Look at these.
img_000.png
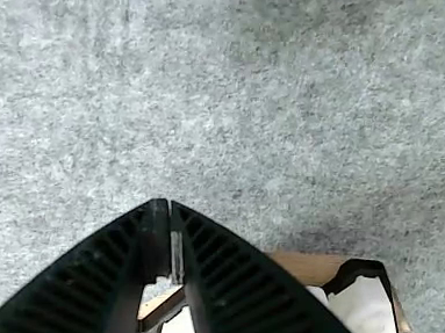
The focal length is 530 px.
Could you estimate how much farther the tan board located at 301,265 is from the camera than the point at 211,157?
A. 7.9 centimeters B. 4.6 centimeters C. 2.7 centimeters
B
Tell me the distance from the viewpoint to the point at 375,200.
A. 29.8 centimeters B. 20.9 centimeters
B
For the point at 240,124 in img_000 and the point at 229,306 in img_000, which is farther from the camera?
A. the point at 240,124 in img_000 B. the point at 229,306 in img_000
A
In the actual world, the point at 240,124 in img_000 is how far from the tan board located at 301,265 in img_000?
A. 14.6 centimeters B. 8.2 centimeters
B
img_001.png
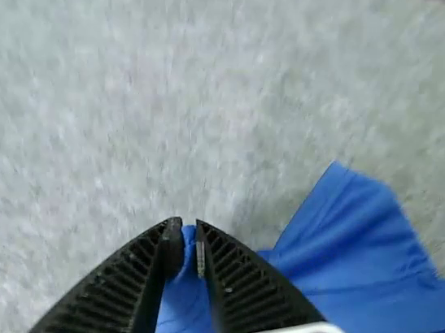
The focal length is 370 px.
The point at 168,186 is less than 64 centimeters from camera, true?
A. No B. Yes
B
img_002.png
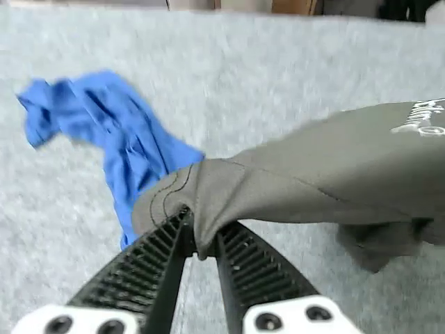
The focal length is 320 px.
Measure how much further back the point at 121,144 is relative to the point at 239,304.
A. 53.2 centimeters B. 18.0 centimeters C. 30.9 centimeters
C
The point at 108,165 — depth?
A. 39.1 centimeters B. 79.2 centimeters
A
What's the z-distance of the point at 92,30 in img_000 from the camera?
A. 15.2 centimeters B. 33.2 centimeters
A
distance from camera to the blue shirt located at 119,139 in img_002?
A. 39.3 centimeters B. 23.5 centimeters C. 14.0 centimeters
A
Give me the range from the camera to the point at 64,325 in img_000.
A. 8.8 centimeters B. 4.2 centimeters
A
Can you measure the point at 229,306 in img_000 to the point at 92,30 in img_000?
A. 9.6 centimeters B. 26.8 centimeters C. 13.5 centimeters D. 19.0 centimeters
A
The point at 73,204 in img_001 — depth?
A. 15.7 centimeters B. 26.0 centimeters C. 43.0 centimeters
B
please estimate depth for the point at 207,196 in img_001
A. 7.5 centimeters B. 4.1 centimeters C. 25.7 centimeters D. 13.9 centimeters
C
